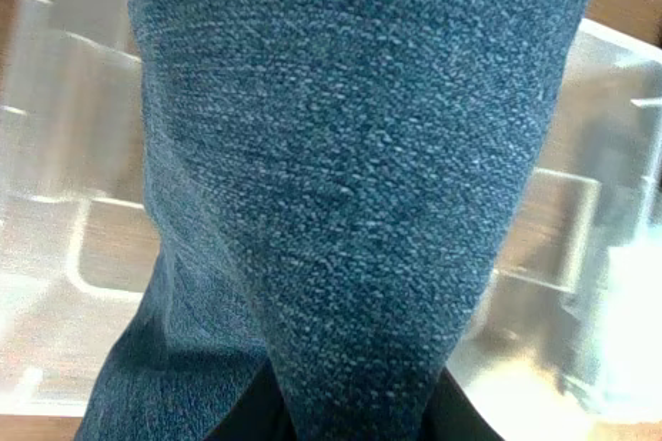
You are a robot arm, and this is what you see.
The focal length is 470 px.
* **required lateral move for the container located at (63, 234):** left
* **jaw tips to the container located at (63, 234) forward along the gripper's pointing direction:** 206 millimetres
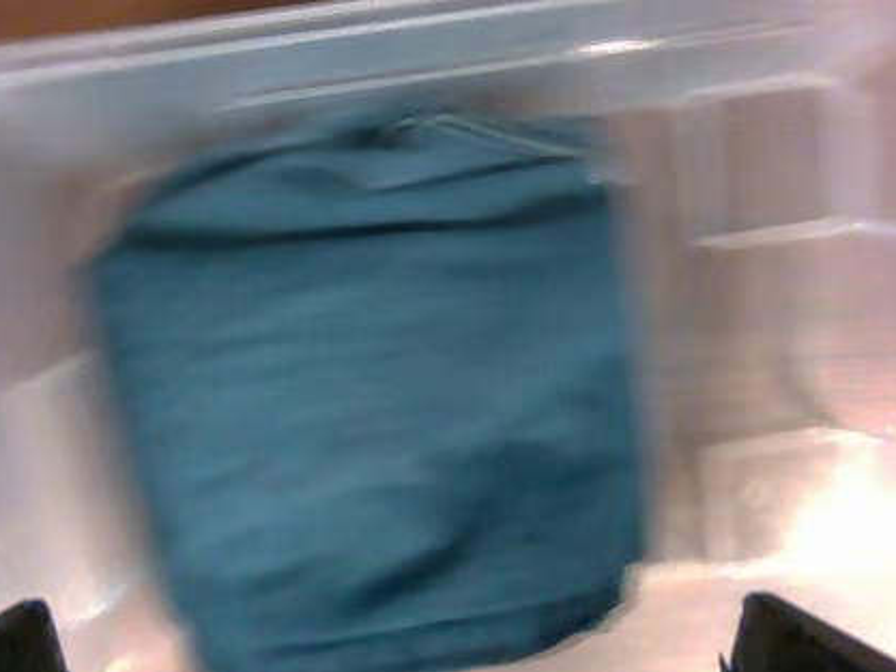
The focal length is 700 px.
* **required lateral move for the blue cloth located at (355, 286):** left
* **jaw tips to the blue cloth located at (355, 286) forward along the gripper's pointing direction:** 171 millimetres
